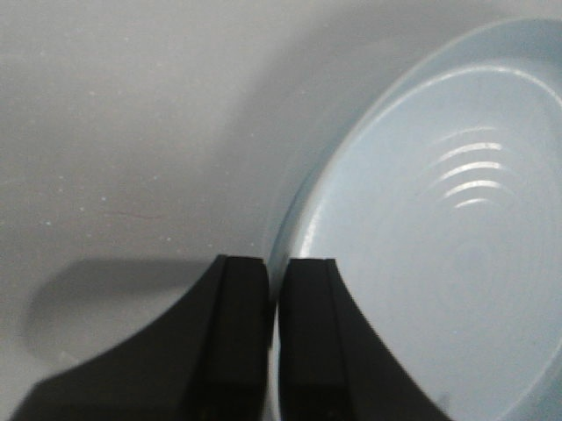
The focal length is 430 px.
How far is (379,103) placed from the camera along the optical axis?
13.8cm

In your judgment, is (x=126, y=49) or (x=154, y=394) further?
(x=126, y=49)

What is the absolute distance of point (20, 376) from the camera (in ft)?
0.38

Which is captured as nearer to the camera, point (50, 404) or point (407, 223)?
point (50, 404)

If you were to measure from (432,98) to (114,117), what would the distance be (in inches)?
3.94

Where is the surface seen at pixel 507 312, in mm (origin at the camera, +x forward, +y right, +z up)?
(180, 94, -50)

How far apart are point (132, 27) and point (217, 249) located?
0.07m

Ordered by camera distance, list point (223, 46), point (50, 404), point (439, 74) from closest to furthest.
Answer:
point (50, 404), point (223, 46), point (439, 74)

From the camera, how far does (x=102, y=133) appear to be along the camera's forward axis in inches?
4.37

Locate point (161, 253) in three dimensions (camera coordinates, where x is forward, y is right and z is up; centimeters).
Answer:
(12.4, -3.5, -1.8)

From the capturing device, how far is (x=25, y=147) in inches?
4.13

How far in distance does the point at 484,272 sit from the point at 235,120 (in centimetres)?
11.5

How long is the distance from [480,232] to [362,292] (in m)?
0.06

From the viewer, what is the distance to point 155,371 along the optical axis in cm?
6.8

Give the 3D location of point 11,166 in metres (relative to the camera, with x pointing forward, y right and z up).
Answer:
(0.105, -0.065, 0.006)

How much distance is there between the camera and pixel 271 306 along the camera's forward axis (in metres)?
0.11

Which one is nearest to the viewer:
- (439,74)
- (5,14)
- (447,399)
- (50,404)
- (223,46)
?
(50,404)

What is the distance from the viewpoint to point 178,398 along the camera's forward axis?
0.06 metres

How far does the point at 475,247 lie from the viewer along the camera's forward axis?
165 mm

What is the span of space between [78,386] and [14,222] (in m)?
0.06

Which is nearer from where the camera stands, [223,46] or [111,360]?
[111,360]

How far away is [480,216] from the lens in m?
0.16

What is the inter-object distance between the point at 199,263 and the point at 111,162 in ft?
0.13
